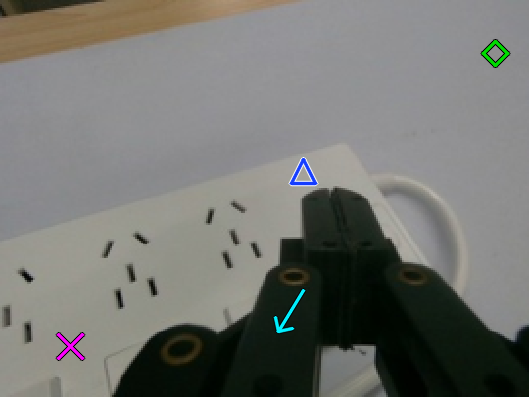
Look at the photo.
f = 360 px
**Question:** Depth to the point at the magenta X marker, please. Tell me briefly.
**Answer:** Around 13.4 cm.

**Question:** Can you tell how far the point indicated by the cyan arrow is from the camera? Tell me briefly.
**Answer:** 5.8 cm or so.

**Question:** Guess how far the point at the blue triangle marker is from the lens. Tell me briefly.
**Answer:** Maybe 18.3 cm.

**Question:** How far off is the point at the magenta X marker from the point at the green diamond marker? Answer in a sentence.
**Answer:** That's roughly 35.9 cm.

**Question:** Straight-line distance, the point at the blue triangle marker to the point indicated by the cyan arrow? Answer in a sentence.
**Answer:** It's about 13.1 cm.

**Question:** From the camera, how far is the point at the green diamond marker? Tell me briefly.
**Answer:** Close to 29.3 cm.

